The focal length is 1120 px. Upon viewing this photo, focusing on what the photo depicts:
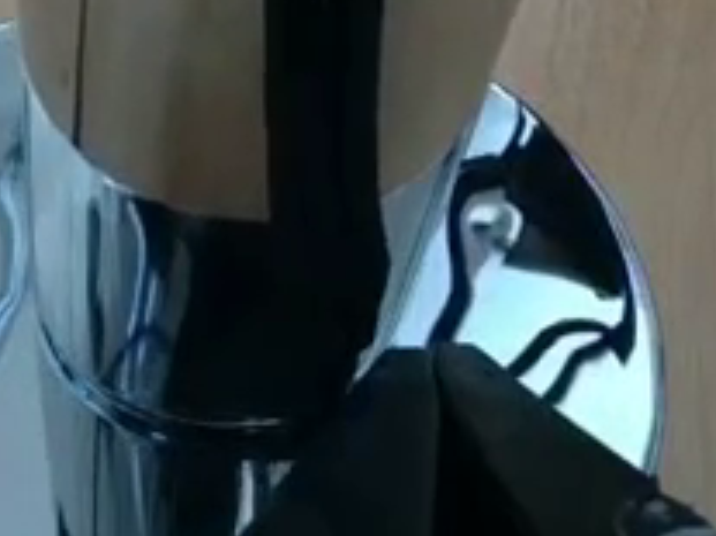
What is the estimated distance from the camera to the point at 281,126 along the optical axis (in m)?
0.088

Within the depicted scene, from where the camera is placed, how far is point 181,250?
0.318ft

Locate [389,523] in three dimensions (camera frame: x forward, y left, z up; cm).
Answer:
(7.1, -0.2, -1.6)

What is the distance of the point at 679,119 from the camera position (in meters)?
0.197

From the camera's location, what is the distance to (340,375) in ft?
0.359

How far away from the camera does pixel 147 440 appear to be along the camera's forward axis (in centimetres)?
11.4

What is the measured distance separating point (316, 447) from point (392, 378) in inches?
0.65

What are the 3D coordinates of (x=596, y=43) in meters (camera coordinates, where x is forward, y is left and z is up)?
(0.206, -0.044, 0.042)

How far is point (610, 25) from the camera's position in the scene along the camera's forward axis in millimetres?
209

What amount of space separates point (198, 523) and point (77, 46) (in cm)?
4.9

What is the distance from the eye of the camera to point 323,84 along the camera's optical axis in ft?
0.279

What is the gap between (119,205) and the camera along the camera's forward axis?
9.6 centimetres

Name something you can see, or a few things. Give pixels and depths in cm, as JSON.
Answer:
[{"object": "chrome socket", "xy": [247, 233], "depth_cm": 9.5}]

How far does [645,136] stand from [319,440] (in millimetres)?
127
